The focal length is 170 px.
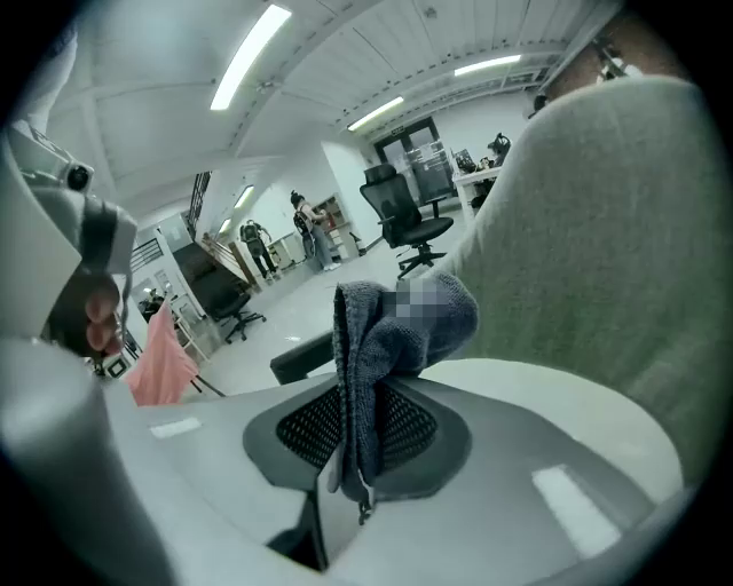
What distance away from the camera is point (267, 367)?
4.216ft

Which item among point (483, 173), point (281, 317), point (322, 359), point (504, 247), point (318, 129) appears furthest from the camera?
point (318, 129)

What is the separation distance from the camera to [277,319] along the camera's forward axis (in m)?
2.122

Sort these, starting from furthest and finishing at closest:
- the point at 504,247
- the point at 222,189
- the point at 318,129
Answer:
the point at 222,189
the point at 318,129
the point at 504,247

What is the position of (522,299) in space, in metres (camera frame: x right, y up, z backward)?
(0.154, -0.011, -0.133)

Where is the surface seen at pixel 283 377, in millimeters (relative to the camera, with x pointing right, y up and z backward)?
(-96, -107, -183)

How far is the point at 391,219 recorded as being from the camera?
1256 millimetres

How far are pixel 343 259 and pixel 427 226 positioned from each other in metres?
2.218

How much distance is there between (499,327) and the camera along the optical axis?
6.21 inches

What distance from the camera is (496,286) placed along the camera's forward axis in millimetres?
147

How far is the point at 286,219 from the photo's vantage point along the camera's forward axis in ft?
12.767

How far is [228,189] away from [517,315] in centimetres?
529.5

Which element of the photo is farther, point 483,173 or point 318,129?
point 318,129

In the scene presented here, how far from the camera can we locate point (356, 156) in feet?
11.205

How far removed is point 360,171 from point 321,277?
257.4 cm

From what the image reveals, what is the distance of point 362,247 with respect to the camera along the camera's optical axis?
10.925 ft

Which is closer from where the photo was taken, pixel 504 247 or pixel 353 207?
pixel 504 247

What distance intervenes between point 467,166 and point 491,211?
293.9 centimetres

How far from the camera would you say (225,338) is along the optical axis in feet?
7.247

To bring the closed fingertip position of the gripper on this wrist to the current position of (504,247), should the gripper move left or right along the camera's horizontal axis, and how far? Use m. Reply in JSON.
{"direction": "right", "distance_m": 0.138}

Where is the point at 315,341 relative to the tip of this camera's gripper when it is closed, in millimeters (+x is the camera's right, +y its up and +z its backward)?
(-51, -11, -92)

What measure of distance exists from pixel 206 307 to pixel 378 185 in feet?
8.628

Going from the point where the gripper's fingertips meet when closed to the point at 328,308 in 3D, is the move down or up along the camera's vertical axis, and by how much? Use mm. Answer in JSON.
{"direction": "down", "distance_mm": 167}

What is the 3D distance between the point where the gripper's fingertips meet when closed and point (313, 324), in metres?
1.627

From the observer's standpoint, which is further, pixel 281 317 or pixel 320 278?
pixel 320 278

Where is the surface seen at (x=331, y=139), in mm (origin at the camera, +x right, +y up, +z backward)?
(-648, 3001, -2824)

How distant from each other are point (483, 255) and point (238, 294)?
289.8cm
